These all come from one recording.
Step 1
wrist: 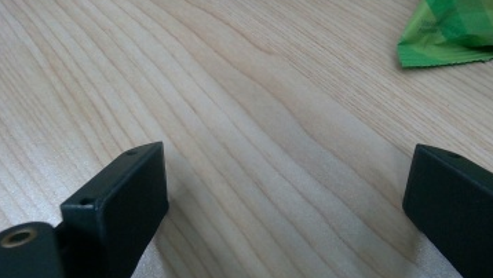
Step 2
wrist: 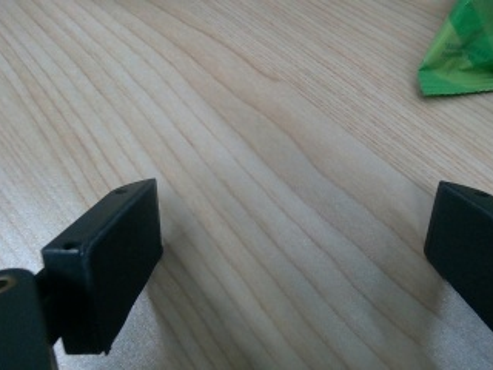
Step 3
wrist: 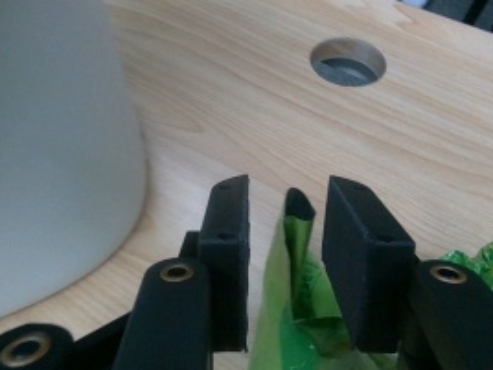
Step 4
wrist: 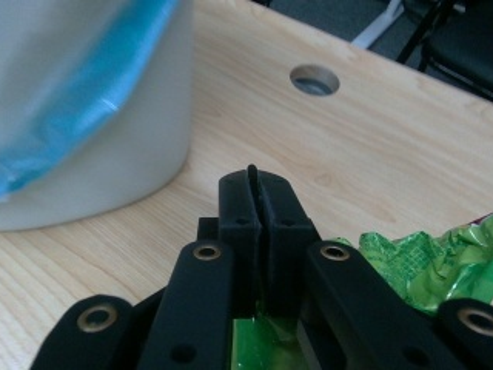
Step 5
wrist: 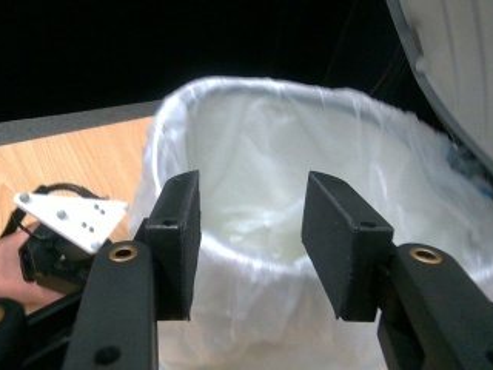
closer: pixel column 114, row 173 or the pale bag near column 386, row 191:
the pale bag near column 386, row 191
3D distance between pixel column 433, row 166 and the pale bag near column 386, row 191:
51 mm
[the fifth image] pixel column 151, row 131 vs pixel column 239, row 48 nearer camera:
pixel column 151, row 131
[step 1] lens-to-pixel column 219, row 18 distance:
147 mm
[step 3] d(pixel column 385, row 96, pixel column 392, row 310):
195 mm
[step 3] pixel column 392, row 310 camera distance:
78 mm
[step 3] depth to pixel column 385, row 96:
247 mm
